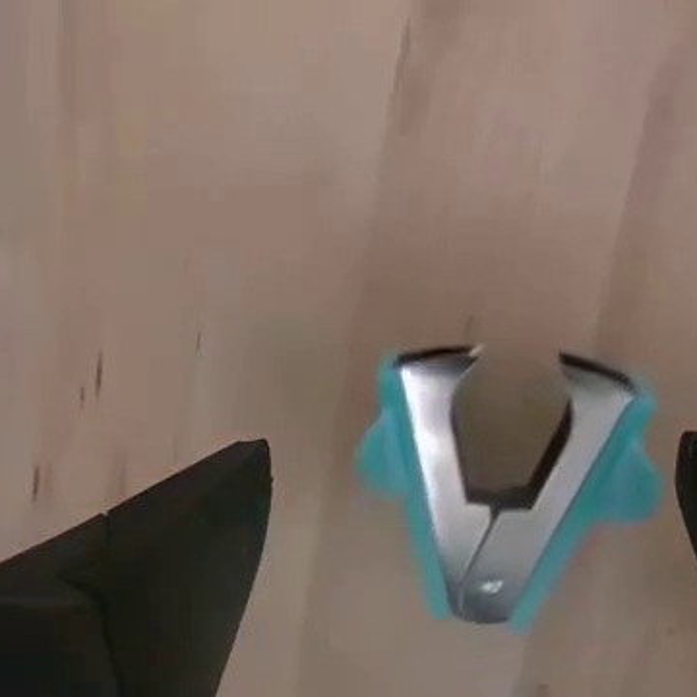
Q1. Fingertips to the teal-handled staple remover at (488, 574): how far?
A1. The gap is 2.1 cm.

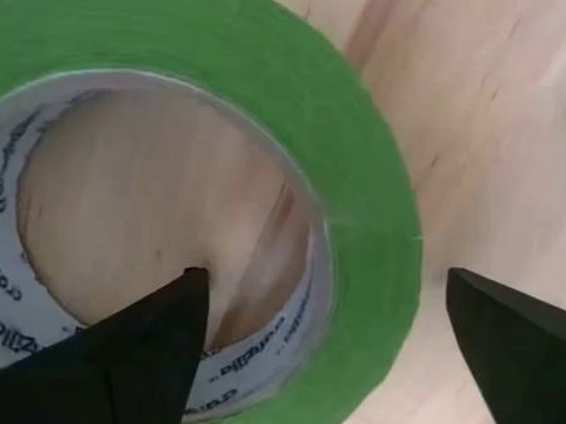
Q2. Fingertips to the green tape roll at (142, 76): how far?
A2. The gap is 6.9 cm.

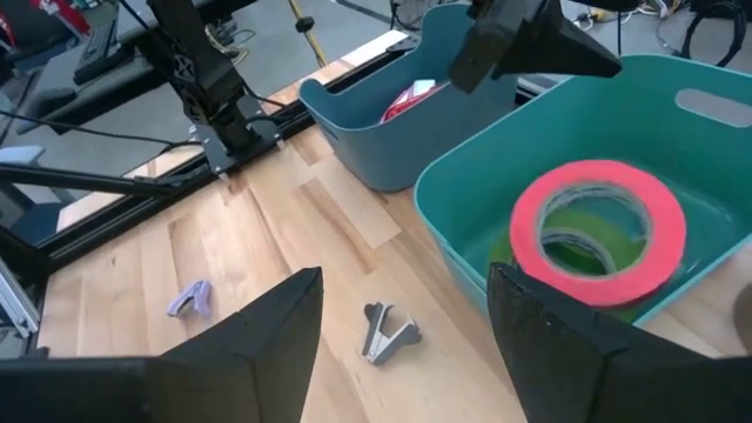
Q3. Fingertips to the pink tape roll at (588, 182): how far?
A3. The gap is 27.3 cm.

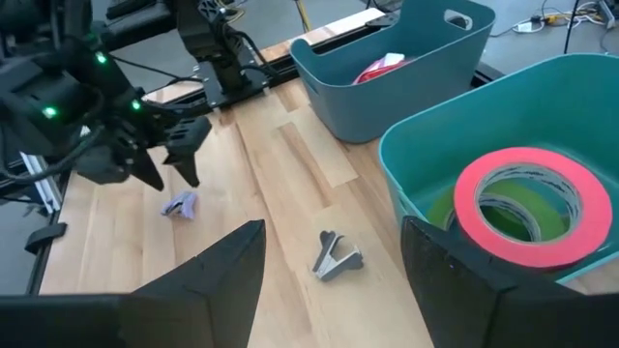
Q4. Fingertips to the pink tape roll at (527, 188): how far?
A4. The gap is 29.1 cm.

